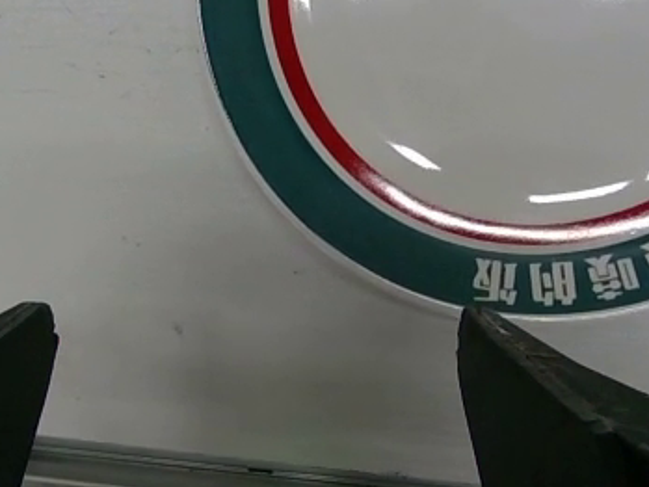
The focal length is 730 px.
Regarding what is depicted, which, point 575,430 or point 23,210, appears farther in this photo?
point 23,210

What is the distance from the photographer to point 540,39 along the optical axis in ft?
0.63

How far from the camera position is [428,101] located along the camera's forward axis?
7.90 inches

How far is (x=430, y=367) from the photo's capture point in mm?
225

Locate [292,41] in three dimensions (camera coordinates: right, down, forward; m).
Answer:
(-0.009, -0.055, 0.197)

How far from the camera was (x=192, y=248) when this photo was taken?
0.734 feet

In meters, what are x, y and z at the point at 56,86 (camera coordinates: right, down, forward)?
(-0.080, -0.047, 0.214)

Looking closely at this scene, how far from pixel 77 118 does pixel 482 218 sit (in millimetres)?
123

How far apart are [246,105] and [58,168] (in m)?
0.07

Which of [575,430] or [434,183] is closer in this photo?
[575,430]

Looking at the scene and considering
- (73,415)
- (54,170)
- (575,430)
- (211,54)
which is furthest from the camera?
(73,415)

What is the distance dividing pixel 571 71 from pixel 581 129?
1.5 centimetres

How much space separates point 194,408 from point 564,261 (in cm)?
12.5

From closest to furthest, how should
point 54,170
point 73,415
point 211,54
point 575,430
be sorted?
1. point 575,430
2. point 211,54
3. point 54,170
4. point 73,415

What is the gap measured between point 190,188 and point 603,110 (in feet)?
0.38

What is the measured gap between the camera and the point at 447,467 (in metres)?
0.23

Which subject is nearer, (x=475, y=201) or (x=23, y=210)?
(x=475, y=201)

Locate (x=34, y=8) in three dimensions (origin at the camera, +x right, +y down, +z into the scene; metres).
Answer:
(-0.085, -0.069, 0.208)

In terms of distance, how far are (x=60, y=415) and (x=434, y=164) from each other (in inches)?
6.04

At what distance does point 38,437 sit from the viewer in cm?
25.2

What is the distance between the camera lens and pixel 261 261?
22.2 cm

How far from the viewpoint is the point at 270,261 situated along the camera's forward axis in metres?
0.22

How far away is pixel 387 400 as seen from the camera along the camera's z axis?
0.23 m
